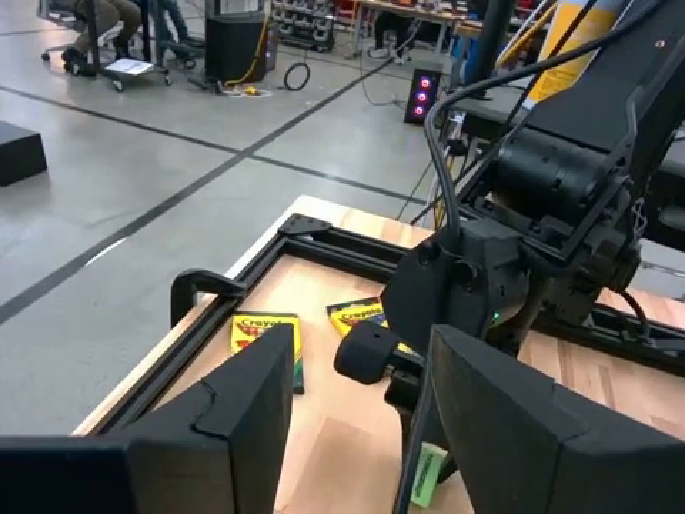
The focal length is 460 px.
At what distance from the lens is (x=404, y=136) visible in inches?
150.74

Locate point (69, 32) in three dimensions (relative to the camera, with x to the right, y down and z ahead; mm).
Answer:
(-2976, -2447, 4868)

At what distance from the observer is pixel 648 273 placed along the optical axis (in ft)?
7.872

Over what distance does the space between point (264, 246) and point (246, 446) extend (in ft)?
1.788

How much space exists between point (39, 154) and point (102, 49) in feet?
6.358

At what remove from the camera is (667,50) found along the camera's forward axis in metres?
0.290

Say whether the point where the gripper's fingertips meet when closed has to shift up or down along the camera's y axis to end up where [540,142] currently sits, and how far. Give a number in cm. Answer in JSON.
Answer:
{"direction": "up", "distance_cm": 9.1}

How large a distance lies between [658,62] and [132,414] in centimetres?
44.7

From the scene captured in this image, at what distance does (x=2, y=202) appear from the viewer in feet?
6.979

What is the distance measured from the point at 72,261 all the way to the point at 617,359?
6.385 feet

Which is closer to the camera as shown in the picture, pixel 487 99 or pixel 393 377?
pixel 393 377

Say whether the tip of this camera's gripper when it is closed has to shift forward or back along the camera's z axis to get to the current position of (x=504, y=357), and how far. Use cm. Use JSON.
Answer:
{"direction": "back", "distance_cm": 2.3}

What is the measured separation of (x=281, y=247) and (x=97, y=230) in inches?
70.49

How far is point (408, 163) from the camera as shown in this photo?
3.330 meters

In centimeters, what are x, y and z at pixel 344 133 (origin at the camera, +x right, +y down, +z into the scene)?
(1.1, -97.0, 365.1)

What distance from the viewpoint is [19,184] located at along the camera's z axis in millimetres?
2274

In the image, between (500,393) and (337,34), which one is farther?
(337,34)

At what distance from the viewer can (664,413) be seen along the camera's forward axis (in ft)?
1.607

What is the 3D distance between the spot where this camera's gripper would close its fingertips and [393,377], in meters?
0.252

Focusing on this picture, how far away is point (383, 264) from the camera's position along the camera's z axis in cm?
61.4

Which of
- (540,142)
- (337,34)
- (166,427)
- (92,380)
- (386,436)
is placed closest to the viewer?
(166,427)

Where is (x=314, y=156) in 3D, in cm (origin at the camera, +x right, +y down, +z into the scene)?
(-19.7, -69.5, 320.2)

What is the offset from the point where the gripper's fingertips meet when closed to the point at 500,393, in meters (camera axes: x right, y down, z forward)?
(0.020, 0.001, -0.036)

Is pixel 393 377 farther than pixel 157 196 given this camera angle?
No

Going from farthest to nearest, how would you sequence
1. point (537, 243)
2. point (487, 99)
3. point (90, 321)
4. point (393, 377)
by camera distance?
point (90, 321)
point (487, 99)
point (393, 377)
point (537, 243)

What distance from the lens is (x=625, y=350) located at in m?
0.549

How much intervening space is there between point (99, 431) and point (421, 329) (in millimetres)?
267
